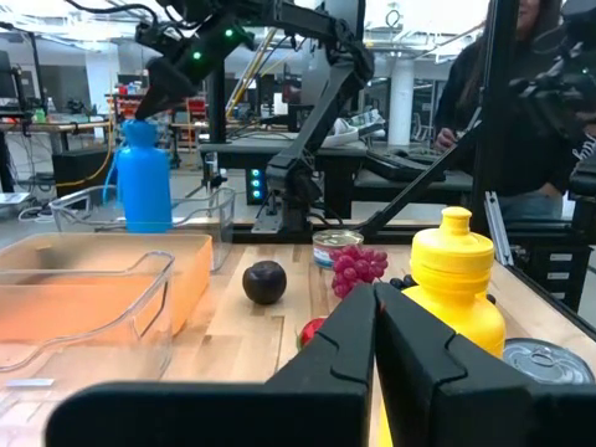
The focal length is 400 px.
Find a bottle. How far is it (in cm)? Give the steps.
Pixel: (142, 160)
Edge pixels: (119, 178), (169, 175)
Apparent size = √((169 − 119)² + (178 − 175)²) = 50 px
Physical size ≈ 7.8 cm
Depth = focal length × physical size ÷ apparent size = 400 × 7.8 ÷ 50 = 62.4 cm
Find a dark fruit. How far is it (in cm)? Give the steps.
Pixel: (263, 275)
Edge pixels: (242, 283), (286, 283)
Apparent size = 286 − 242 = 44 px
Physical size ≈ 5.6 cm
Depth = focal length × physical size ÷ apparent size = 400 × 5.6 ÷ 44 = 50.9 cm
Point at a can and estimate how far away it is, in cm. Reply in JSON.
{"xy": [541, 359], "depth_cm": 37.8}
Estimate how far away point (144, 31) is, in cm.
57.4
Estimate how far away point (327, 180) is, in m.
1.124
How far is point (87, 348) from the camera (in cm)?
42.5
